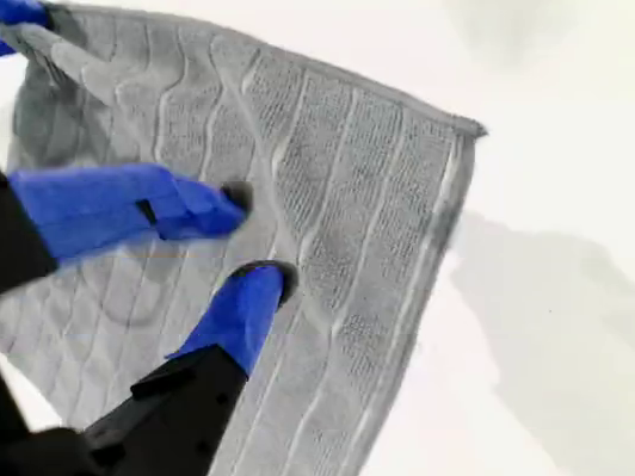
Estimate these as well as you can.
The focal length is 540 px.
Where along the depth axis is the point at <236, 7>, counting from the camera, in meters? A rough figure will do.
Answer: The depth is 0.22 meters.
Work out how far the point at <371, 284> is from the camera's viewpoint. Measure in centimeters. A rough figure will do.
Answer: Maybe 21 centimeters.
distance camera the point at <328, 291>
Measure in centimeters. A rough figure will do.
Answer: Depth: 22 centimeters.
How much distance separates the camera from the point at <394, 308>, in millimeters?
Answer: The depth is 208 millimeters.
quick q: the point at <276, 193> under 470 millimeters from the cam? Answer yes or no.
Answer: yes
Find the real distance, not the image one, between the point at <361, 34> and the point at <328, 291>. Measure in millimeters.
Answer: About 101 millimeters apart.
